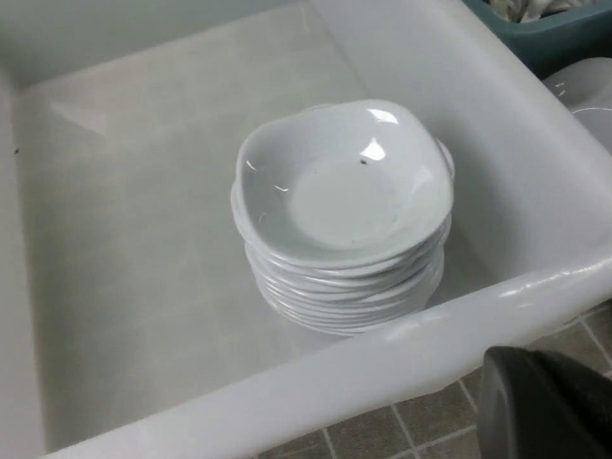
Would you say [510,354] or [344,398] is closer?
[510,354]

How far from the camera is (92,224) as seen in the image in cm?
50.7

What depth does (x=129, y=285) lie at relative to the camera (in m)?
0.464

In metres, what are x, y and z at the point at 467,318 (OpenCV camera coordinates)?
(0.074, 0.041, 0.264)

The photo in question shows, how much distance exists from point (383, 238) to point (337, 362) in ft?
0.353

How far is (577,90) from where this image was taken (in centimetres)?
51.0

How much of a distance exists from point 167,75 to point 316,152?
0.961 ft

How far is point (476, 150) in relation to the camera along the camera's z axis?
1.293 ft

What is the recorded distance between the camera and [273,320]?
42.7cm

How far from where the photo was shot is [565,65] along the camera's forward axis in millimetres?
520

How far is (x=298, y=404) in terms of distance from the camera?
25.0 centimetres

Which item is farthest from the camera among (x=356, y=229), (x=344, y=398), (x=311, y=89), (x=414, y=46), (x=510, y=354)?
(x=311, y=89)

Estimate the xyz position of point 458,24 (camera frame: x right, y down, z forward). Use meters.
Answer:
(0.099, -0.133, 0.376)

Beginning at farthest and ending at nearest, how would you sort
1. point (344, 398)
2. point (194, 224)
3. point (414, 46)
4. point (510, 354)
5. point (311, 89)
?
point (311, 89), point (194, 224), point (414, 46), point (344, 398), point (510, 354)

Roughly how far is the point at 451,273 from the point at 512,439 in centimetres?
35.8

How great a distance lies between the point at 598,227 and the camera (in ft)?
0.989

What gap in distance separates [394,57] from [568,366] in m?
0.405

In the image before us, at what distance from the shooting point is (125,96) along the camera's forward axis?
598 mm

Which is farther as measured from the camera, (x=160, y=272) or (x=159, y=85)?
(x=159, y=85)

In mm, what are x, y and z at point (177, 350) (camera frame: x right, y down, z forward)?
(-94, 89, 425)

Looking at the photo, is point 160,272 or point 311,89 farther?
point 311,89

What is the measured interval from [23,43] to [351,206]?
1.373 feet

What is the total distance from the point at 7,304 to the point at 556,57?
19.23 inches
